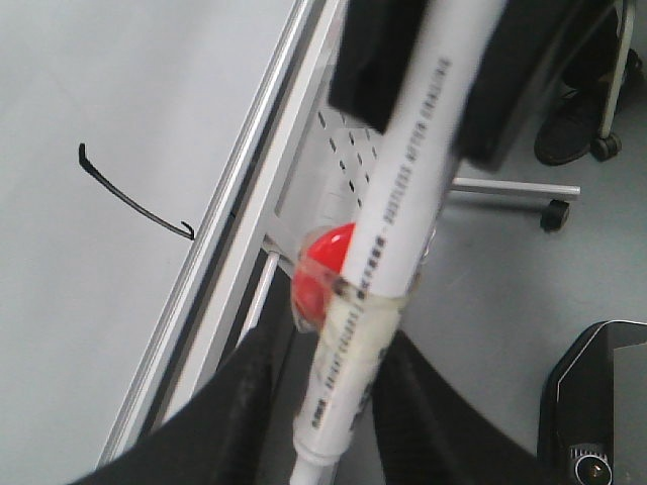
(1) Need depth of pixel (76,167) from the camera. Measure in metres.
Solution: 0.232 m.
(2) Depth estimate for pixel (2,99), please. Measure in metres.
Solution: 0.198 m from the camera.
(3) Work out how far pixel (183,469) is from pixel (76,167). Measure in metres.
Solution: approx 0.203 m
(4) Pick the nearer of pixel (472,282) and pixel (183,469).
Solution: It looks like pixel (183,469) is nearer.
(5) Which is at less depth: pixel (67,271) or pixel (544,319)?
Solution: Pixel (67,271) is nearer.
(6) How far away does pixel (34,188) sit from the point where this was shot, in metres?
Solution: About 0.214 m from the camera.
